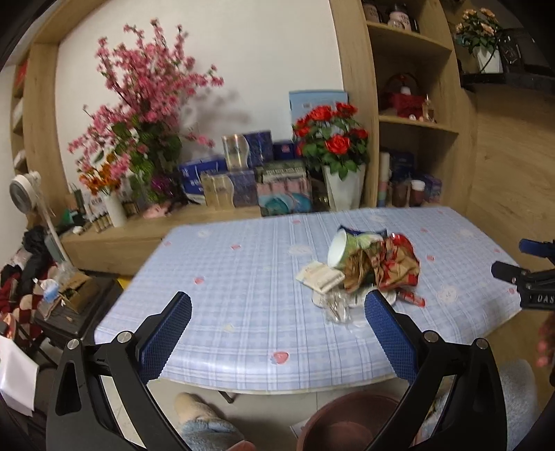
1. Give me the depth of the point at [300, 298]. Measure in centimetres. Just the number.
43
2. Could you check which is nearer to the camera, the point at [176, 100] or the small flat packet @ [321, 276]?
small flat packet @ [321, 276]
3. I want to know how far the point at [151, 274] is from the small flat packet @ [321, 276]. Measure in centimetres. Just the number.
47
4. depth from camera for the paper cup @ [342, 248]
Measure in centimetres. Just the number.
44
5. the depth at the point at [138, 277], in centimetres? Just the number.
53
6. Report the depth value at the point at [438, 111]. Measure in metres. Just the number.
0.66
